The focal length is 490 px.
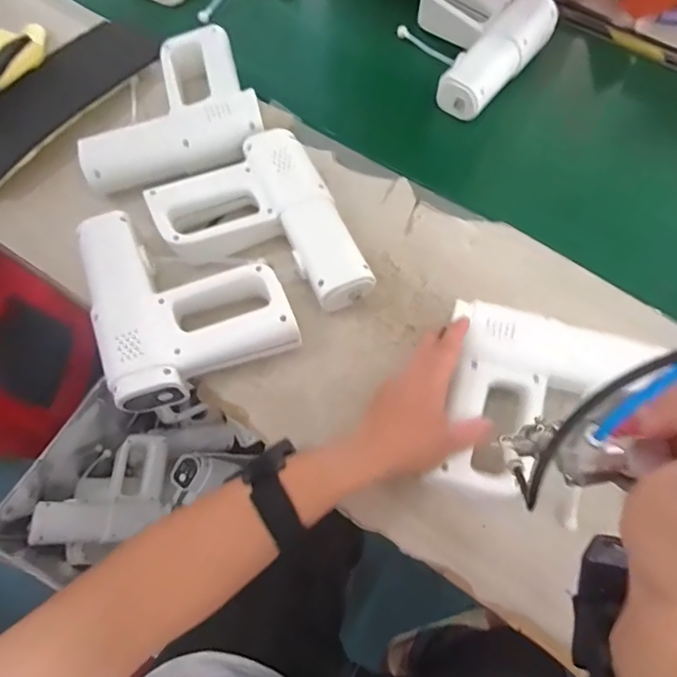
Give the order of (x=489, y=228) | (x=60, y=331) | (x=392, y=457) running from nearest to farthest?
(x=392, y=457)
(x=489, y=228)
(x=60, y=331)

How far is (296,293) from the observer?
536 mm

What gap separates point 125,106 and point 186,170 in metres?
0.151

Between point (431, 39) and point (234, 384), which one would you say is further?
point (431, 39)

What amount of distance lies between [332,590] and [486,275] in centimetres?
44.0

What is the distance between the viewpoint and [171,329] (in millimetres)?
473

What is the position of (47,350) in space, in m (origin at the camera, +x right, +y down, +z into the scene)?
(-0.572, 0.023, 0.970)

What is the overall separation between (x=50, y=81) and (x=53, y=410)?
0.692 meters

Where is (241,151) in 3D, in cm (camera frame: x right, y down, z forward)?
(-11.1, -21.5, 56.2)

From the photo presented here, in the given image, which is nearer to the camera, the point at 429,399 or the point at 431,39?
the point at 429,399

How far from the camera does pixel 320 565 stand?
63.5 centimetres

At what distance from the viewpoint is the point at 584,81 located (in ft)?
2.534

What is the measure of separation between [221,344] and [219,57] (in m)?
0.385

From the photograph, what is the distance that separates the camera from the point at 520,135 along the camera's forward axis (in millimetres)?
805

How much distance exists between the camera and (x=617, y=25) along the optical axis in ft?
2.444

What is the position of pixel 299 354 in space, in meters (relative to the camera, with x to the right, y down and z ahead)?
(-0.040, 0.016, 0.513)

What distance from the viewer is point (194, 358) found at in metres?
0.468

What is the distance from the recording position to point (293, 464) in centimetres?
39.1

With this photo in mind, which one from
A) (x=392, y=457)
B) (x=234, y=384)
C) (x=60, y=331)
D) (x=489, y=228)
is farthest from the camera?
(x=60, y=331)

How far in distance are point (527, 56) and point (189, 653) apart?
859 millimetres

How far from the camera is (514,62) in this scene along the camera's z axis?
2.092 ft

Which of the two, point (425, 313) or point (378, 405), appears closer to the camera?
point (378, 405)

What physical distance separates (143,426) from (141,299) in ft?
2.253
